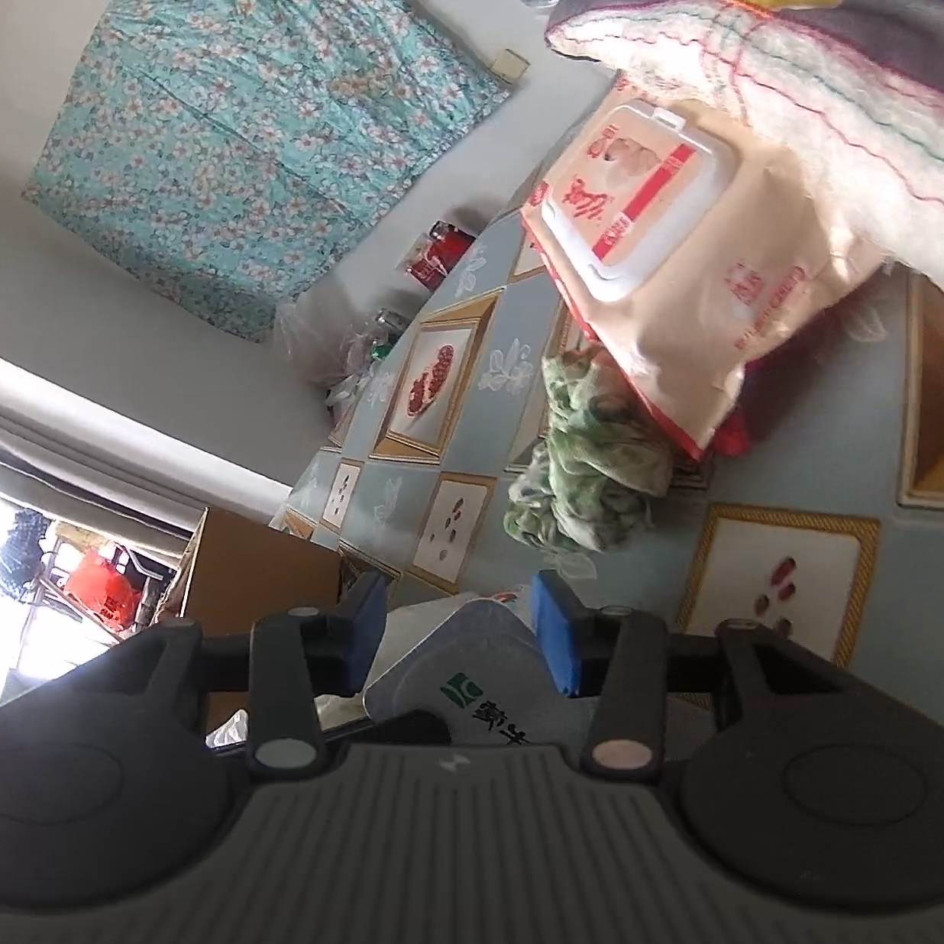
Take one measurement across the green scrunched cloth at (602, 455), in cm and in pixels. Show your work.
Physical size ≈ 4.7 cm
Edges: (545, 440), (670, 473)
Size in pixels = √((670 − 545)² + (473 − 440)²) = 129 px
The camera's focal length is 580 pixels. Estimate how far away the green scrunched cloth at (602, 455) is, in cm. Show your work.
Depth = focal length × physical size ÷ size in pixels = 580 × 4.7 ÷ 129 = 21.1 cm
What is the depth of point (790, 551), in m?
0.155
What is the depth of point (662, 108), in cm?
20.5
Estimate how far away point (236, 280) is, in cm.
177.5
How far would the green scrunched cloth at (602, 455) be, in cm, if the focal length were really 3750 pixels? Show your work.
Depth = focal length × physical size ÷ size in pixels = 3750 × 4.7 ÷ 129 = 136.6 cm
